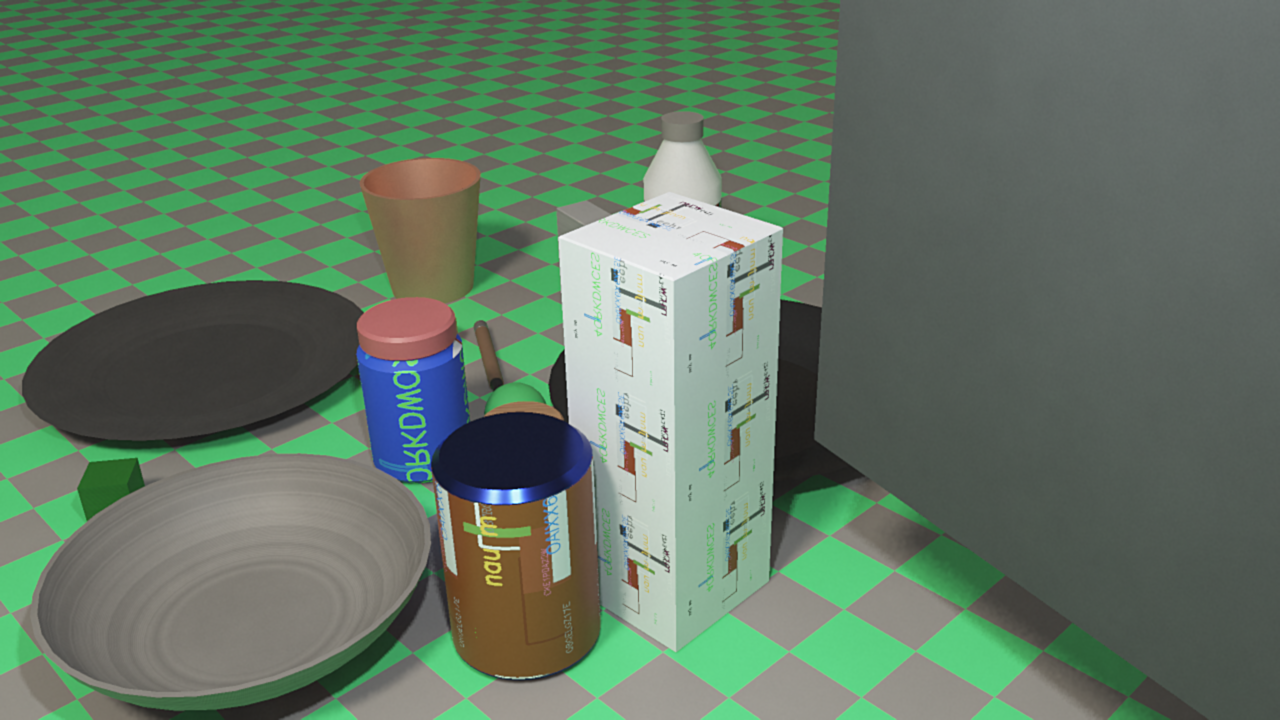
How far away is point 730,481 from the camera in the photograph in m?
0.574

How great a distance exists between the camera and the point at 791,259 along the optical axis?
996mm

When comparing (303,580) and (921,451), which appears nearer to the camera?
(921,451)

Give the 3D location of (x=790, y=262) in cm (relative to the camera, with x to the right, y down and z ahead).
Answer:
(12.4, -8.0, 99.0)

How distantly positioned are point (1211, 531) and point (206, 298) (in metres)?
0.755

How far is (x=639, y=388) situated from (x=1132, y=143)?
0.239m

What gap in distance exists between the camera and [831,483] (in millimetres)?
713

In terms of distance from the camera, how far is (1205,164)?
34.2 cm

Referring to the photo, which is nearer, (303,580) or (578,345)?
(578,345)

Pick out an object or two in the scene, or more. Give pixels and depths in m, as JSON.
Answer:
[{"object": "bowl", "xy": [232, 581], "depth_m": 0.638}, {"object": "plate", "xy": [194, 360], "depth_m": 0.854}]

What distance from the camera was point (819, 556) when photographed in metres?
0.653

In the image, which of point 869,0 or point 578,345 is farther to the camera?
point 578,345

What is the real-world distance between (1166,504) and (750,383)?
0.212m

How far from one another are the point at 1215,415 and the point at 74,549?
20.68 inches

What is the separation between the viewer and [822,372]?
0.530m

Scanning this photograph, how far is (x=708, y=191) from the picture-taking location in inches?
33.69

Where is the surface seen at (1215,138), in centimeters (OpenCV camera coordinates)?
(16.1, -6.2, 33.8)

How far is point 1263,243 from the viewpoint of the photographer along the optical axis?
334mm
